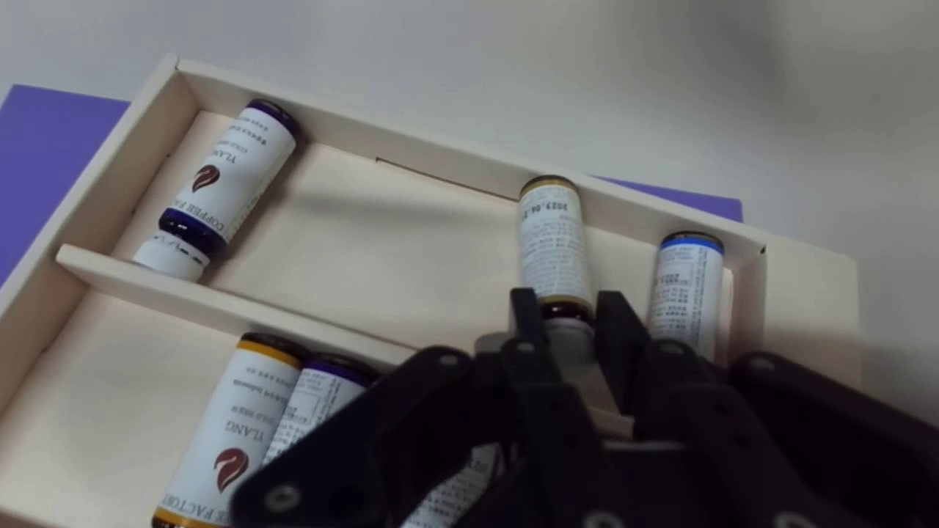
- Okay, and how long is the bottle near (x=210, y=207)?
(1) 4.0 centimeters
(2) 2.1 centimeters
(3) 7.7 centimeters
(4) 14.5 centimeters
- 3
